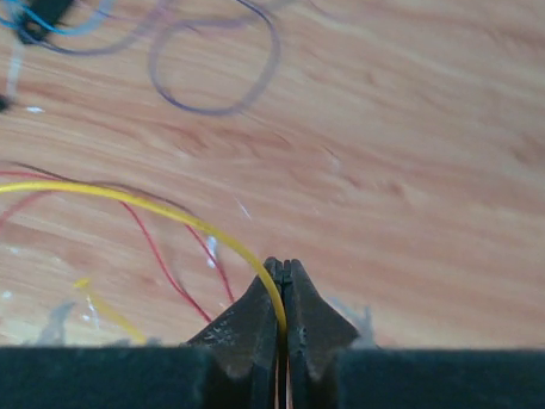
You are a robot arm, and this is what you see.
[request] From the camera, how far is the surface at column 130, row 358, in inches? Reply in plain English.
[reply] The camera is 1.3 in from the surface at column 130, row 358.
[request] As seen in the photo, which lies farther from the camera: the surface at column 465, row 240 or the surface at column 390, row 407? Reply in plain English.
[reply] The more distant is the surface at column 465, row 240.
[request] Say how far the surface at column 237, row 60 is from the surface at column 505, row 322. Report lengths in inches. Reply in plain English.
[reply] My estimate is 10.5 in.
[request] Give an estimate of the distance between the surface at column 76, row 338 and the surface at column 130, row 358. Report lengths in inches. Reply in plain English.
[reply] The distance is about 12.4 in.
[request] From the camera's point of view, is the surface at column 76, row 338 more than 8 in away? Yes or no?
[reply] yes
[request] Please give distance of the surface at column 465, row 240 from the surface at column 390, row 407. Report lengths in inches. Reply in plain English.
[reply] Somewhere around 12.7 in.
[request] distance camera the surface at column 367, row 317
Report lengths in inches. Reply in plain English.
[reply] Roughly 12.6 in from the viewpoint.
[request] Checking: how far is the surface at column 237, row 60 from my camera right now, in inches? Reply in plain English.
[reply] It's about 13.2 in away.
